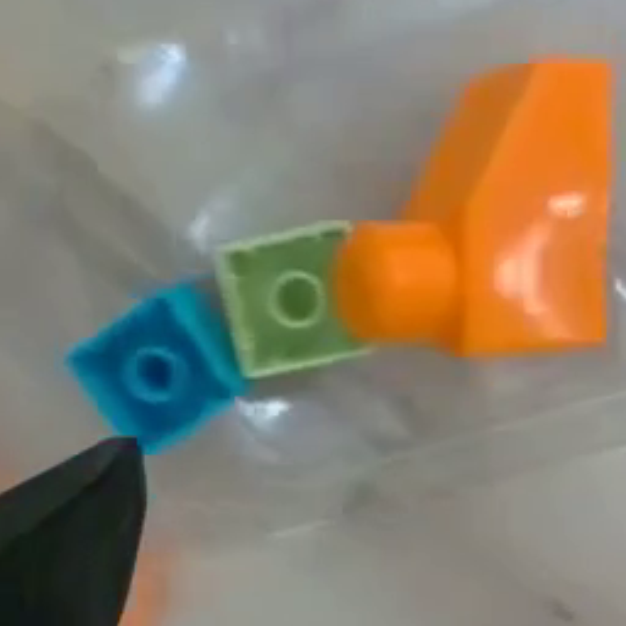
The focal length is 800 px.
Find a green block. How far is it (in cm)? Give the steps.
Pixel: (292, 336)
Edge pixels: (279, 234), (306, 368)
Apparent size = √((306 - 279)² + (368 - 234)²) = 137 px
True size ≈ 3.3 cm
Depth = focal length × true size / apparent size = 800 × 3.3 / 137 = 19.3 cm
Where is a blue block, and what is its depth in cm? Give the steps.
Pixel: (157, 372)
Edge pixels: (100, 412), (226, 327)
Apparent size = √((226 - 100)² + (412 - 327)²) = 152 px
True size ≈ 3.8 cm
Depth = focal length × true size / apparent size = 800 × 3.8 / 152 = 20.0 cm
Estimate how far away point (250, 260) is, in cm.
19.3
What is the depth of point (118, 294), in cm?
21.7
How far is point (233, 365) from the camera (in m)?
0.195
